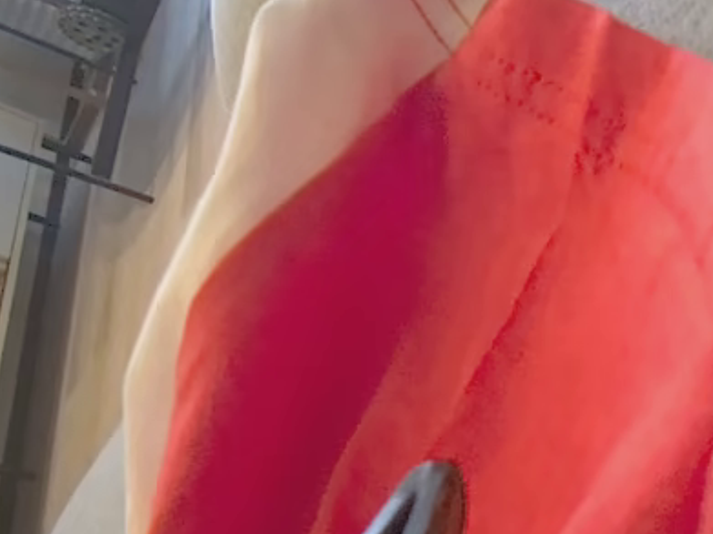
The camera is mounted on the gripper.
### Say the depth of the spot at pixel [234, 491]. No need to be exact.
approx. 14 centimetres

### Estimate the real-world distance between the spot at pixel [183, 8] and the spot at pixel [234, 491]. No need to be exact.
approx. 236 centimetres

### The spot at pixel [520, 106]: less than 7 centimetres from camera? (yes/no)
no

